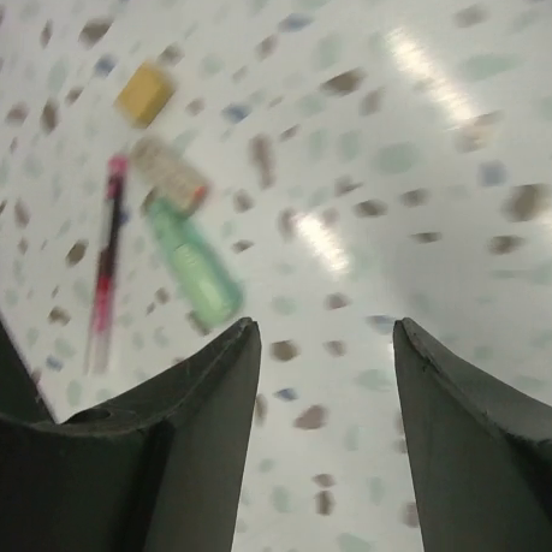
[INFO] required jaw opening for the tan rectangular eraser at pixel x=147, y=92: 3.5 centimeters
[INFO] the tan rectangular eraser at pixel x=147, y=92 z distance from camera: 28.0 centimeters
